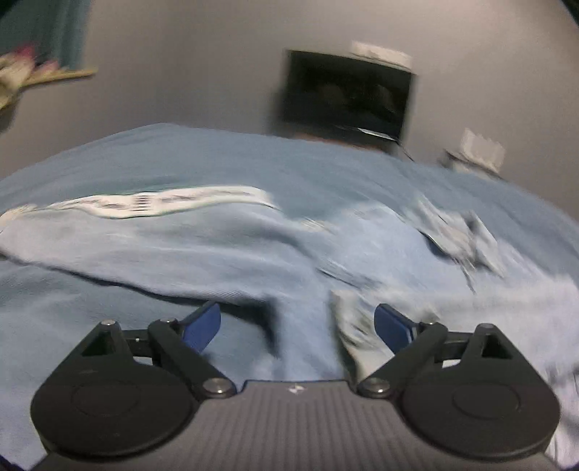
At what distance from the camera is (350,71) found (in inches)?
57.28

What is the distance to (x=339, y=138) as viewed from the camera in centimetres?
170.7

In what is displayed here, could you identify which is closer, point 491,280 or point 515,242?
point 491,280

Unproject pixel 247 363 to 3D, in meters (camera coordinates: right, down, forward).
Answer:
(-0.037, 0.091, 0.192)

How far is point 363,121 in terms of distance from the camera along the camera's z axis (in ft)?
5.271

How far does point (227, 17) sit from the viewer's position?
1.512 metres

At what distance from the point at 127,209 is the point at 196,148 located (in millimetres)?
399

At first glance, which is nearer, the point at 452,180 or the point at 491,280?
the point at 491,280

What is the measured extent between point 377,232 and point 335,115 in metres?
1.498

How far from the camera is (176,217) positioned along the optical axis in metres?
0.303

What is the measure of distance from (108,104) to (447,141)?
8.171 feet

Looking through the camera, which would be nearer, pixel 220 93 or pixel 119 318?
pixel 119 318

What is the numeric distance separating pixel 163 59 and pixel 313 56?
1.330m

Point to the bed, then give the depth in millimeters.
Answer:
(217, 152), 640 millimeters

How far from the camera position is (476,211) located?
23.01 inches

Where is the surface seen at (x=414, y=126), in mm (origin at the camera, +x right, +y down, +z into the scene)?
(823, -818, 1641)

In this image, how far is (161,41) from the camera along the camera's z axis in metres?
1.596

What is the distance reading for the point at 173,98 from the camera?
1.884 metres

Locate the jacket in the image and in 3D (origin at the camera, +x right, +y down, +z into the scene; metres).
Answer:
(253, 250), at (-0.043, 0.007, 0.278)
